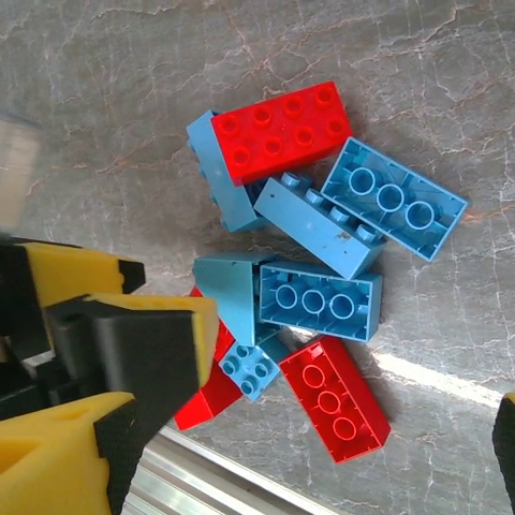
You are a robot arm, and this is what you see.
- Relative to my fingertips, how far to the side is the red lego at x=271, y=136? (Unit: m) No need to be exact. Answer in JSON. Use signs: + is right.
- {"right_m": -0.02}
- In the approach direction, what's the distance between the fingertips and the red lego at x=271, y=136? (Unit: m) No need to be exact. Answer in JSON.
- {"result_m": 0.13}
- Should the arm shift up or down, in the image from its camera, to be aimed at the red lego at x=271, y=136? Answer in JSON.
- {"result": "up"}
